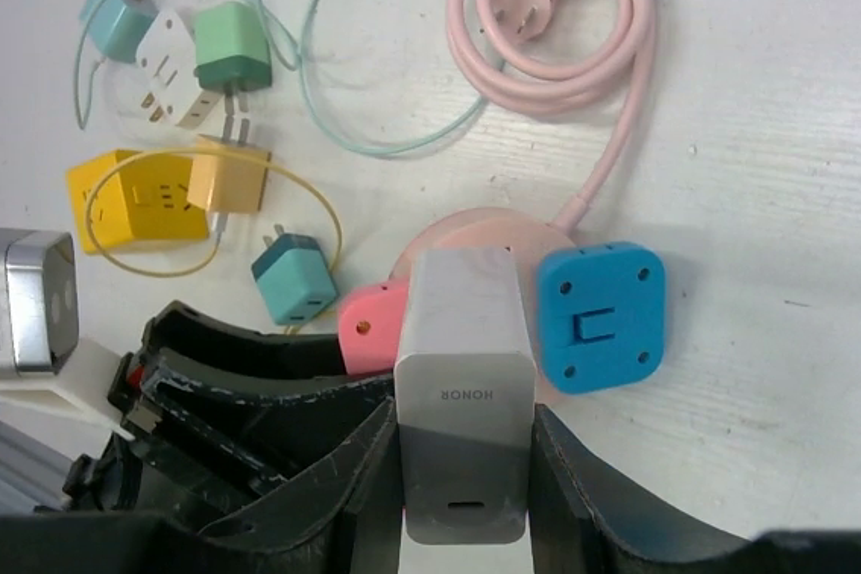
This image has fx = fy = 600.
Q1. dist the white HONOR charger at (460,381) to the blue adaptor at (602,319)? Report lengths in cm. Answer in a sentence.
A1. The white HONOR charger and the blue adaptor sit about 15.4 cm from each other.

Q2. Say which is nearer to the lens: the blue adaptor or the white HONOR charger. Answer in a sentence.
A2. Of the blue adaptor and the white HONOR charger, the lower depth value goes to the white HONOR charger.

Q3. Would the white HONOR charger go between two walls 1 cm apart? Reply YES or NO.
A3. NO

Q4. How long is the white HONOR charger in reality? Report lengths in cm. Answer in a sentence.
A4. Based on the photo, the length of the white HONOR charger is estimated at 7.9 cm.

